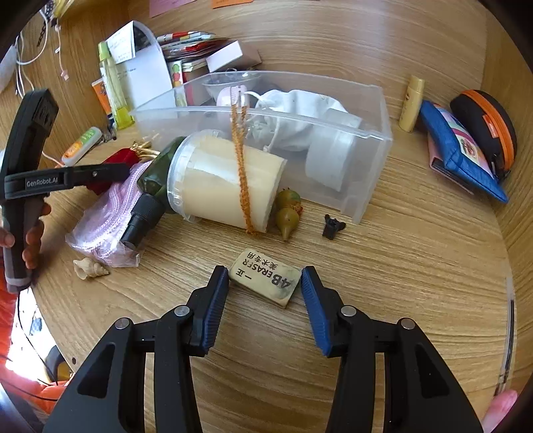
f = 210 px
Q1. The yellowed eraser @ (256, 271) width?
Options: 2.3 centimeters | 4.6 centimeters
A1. 2.3 centimeters

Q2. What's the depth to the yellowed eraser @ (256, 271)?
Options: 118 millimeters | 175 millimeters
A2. 118 millimeters

